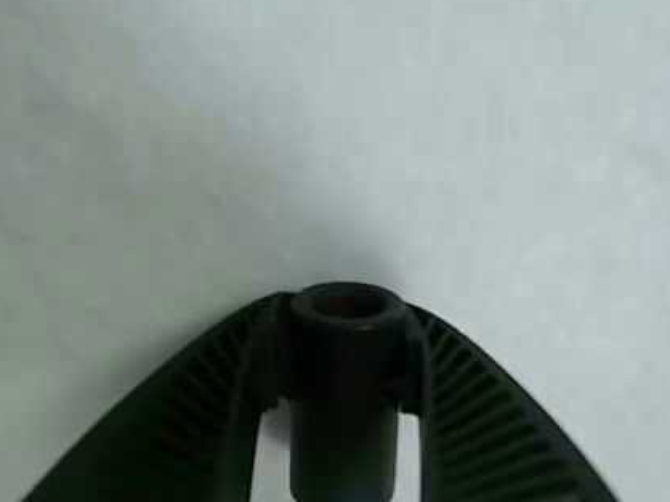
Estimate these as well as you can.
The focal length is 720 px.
What's the straight distance from the point at (597, 374) over to the point at (326, 156), in millimetres? A rough figure will do. Write numbers in words. Answer: sixty-three millimetres
distance camera the point at (28, 218)
(Unit: millimetres) A rough figure will do. Write numbers in words. Answer: one hundred twenty-five millimetres
How far is the point at (95, 297) from me, looking through this camera, in millimetres? A rough figure will do. Write numbers in words. Answer: one hundred twenty-seven millimetres
Which is at less depth: the point at (581, 478) or the point at (597, 374)? Answer: the point at (581, 478)
